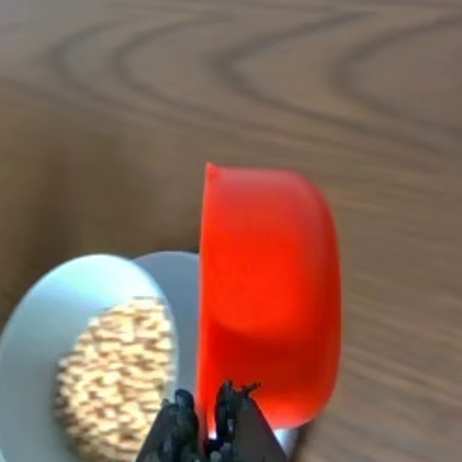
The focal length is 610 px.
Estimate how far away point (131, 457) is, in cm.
29.9
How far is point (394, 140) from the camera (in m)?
0.332
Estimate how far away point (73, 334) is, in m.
0.346
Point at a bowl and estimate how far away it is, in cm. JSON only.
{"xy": [95, 282], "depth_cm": 32.5}
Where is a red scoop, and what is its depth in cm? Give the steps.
Position in the image: (269, 338)
Endpoints: (201, 294), (339, 299)
Apparent size = √((339 - 201)² + (299 - 294)²) = 138 px
Real size ≈ 2.9 cm
Distance = focal length × real size / apparent size = 610 × 2.9 / 138 = 12.8 cm
